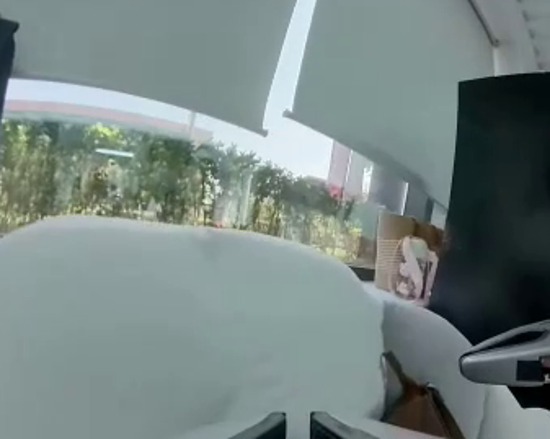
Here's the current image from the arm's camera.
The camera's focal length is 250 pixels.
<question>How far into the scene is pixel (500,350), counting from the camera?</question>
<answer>approximately 14.1 centimeters</answer>
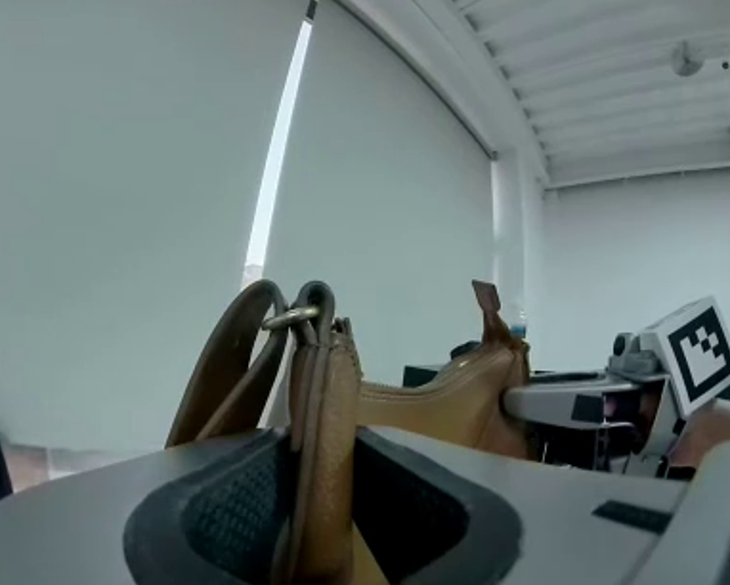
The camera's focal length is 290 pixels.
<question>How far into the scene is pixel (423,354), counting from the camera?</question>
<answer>approximately 132.9 centimeters</answer>
